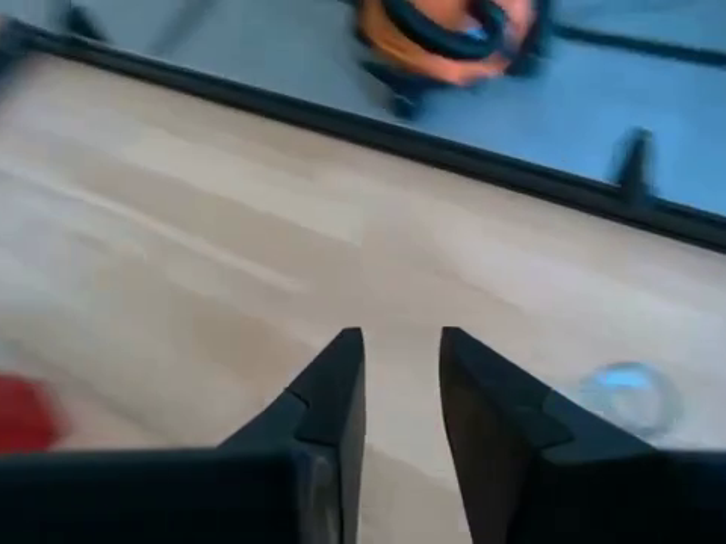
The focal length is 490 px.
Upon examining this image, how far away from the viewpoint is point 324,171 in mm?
462

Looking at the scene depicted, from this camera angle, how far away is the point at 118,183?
0.497 m

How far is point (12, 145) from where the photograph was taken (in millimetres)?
552

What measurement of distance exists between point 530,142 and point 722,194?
1.698 ft

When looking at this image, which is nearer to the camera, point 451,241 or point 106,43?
point 451,241

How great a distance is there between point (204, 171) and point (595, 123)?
1.343 meters

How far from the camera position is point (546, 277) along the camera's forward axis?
0.382 metres

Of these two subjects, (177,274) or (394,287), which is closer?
(394,287)

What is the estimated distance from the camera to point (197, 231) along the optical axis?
454 millimetres

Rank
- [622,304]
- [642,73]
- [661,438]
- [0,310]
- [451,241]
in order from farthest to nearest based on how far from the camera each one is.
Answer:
[642,73] → [0,310] → [451,241] → [622,304] → [661,438]

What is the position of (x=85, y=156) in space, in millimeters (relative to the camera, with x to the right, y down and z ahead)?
(-300, -125, 523)

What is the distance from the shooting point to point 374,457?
0.342 meters

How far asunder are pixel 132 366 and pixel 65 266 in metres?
0.136

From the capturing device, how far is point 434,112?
1.573 m

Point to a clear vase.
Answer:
(626,396)

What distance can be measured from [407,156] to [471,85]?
129.2cm

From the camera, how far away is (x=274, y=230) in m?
0.441

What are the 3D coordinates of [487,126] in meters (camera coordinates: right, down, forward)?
(0.386, -0.452, 1.517)
